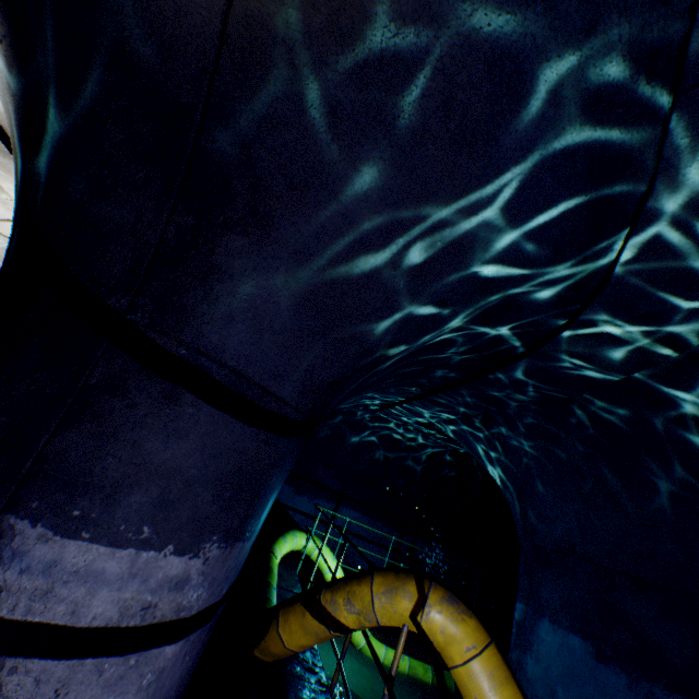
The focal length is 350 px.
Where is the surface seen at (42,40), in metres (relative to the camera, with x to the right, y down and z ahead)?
(-1.45, -1.46, 1.65)

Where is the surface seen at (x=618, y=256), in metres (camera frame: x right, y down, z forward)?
(1.69, -0.59, 2.20)

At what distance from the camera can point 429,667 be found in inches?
269

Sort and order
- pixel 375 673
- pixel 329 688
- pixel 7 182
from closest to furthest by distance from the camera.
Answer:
pixel 329 688 < pixel 7 182 < pixel 375 673

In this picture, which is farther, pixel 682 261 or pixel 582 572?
pixel 582 572

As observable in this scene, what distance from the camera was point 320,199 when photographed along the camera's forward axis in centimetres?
175

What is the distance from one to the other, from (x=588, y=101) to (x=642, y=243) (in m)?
0.92

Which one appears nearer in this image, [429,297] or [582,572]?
[429,297]

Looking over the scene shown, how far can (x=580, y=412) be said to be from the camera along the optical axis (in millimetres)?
4316

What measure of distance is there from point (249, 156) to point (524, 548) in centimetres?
708

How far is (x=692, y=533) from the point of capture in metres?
3.66

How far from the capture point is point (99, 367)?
1.66m

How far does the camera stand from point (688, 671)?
351cm

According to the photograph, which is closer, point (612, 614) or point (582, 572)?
point (612, 614)

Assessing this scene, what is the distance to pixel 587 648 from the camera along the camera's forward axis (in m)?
4.52

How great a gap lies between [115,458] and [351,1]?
217 centimetres

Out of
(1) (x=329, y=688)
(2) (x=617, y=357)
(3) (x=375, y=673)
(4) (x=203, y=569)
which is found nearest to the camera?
(4) (x=203, y=569)

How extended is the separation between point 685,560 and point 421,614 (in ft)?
10.6

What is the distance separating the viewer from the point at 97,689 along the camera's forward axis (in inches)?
63.7

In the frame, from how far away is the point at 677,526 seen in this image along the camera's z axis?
150 inches

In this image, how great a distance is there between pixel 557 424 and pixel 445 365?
187 centimetres

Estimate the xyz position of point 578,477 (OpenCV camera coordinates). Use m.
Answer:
(3.25, 1.82, 4.97)

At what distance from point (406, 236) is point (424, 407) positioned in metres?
5.18
